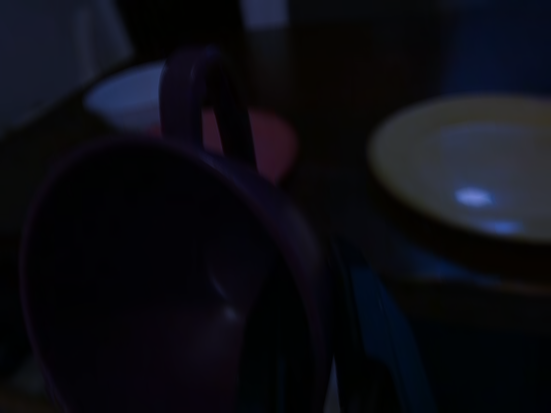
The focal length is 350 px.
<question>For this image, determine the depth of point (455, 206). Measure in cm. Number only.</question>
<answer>23.6</answer>
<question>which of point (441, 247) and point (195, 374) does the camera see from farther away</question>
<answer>point (441, 247)</answer>
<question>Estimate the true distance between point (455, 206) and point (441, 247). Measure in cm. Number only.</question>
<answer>3.4</answer>
